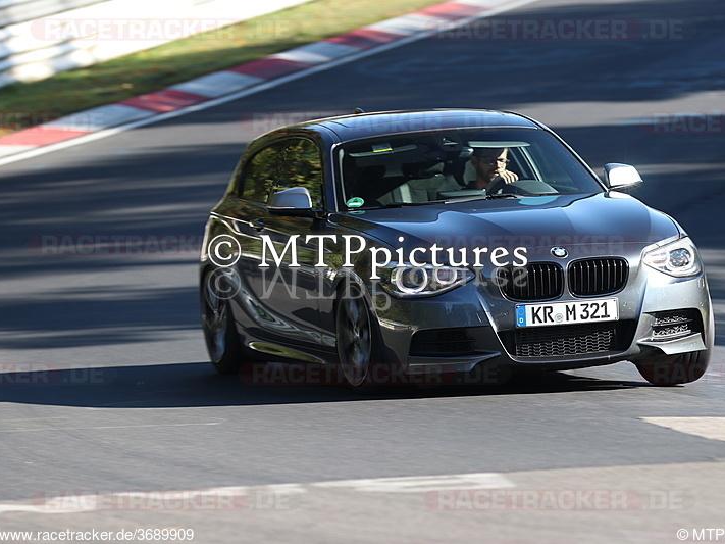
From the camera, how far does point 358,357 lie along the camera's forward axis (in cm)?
1750

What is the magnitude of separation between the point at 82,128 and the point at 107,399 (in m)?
24.7

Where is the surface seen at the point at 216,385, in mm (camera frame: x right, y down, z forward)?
(-920, 714, 20408)

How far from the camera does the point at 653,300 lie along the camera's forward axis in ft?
55.4

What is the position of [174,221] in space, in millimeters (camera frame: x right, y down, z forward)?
(-1930, -514, 33286)

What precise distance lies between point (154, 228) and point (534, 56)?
1807 centimetres

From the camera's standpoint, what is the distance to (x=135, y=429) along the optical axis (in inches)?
654

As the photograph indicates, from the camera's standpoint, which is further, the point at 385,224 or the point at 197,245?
the point at 197,245

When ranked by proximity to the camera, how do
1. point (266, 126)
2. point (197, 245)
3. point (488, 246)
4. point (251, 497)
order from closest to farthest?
1. point (251, 497)
2. point (488, 246)
3. point (197, 245)
4. point (266, 126)

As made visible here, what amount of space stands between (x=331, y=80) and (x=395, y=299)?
30.3m

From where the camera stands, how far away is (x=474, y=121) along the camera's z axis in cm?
1987

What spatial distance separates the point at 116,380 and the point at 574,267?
5.11m

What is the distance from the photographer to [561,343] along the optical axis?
1667 cm

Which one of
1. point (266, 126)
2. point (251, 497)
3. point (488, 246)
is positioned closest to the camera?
point (251, 497)

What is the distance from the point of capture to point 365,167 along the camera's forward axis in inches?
752

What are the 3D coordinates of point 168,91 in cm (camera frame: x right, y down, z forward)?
(-283, -264, 4726)

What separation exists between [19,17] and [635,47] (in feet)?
33.1

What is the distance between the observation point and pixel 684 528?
10.9 meters

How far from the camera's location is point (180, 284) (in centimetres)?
2861

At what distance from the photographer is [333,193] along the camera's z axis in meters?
18.9

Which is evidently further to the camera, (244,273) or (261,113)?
(261,113)

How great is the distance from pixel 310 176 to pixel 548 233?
319 cm
